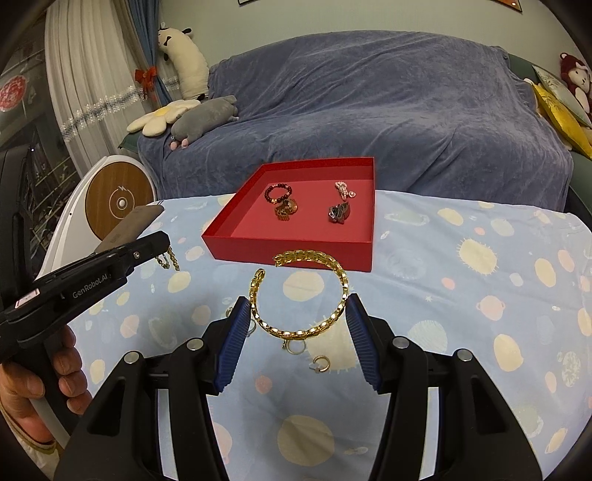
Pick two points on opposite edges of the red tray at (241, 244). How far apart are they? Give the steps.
Real size ≈ 24.8 cm
Opposite edges: (224, 207), (373, 214)
Apparent size = √((373 − 224)² + (214 − 207)²) = 149 px
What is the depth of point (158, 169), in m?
1.085
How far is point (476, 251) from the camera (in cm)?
24.6
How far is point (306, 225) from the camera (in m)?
0.363
